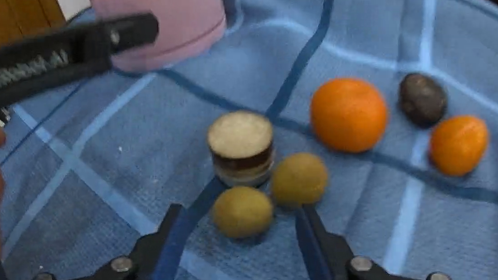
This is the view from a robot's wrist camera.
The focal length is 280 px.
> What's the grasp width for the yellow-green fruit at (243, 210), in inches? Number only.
1.1
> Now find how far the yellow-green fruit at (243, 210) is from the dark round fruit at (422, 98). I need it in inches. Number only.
5.4
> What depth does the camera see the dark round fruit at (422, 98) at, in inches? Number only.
6.0
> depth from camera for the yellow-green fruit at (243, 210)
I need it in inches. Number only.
4.7
